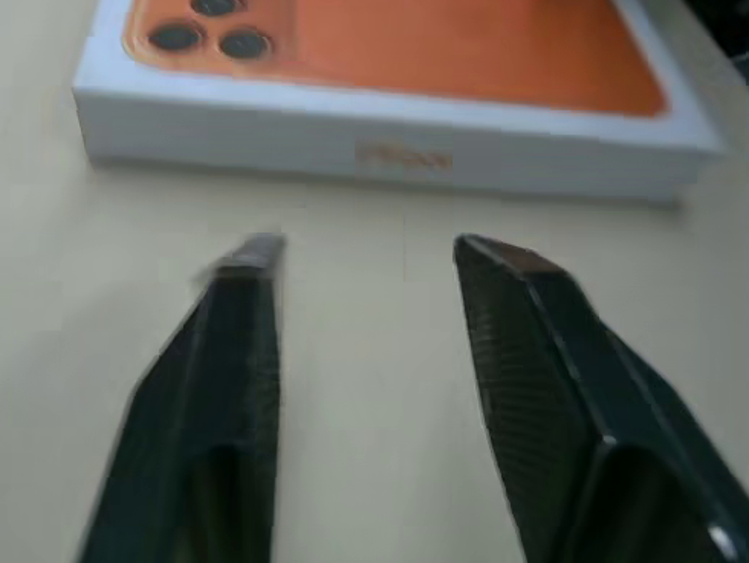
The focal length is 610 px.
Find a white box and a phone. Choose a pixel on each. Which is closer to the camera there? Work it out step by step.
White box: at (141, 112), depth ≈ 16.4 cm
Phone: at (230, 2), depth ≈ 18.6 cm
Compare the depths: 16.4 < 18.6
Closer to the camera: white box
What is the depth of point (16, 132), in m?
0.180
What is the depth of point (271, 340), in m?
0.077
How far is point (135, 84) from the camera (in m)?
0.161
